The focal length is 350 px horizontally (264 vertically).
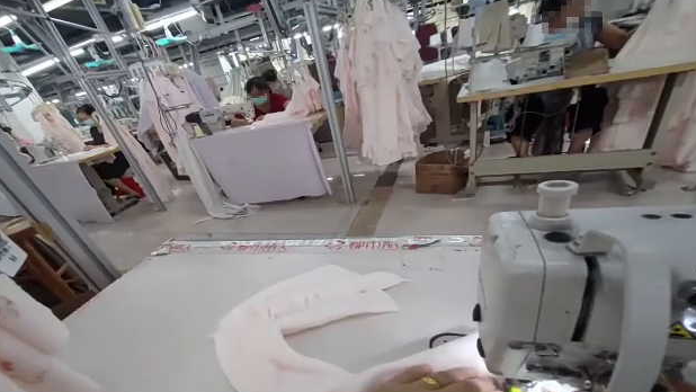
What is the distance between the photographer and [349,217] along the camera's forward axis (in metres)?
2.353

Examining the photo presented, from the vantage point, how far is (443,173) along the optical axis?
2.431 metres

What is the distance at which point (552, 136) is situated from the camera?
2.806m

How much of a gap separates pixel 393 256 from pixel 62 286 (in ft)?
5.220

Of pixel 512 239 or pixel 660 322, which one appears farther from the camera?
pixel 512 239

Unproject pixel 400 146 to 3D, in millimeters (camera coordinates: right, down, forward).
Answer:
(304, -390, 2364)

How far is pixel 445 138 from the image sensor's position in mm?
3901

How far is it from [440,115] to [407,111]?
140.3cm

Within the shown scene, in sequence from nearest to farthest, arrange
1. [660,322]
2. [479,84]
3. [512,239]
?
[660,322] → [512,239] → [479,84]

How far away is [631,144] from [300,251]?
283.1cm

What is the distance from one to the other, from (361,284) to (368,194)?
2.388 metres

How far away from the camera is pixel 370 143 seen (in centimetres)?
237.2

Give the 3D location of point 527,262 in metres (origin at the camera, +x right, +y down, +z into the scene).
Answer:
(0.085, 0.044, 0.186)

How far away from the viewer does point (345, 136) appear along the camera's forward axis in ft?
10.302

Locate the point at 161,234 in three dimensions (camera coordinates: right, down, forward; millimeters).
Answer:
(-1758, 464, 3032)

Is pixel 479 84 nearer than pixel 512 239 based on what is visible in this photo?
No

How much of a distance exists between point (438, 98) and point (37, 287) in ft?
11.121

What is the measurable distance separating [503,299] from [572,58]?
91.37 inches

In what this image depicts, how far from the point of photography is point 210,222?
277.8 cm

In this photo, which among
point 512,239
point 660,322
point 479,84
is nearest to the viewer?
point 660,322

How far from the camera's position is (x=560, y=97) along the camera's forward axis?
8.626 feet

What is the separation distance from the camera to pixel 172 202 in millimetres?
3346
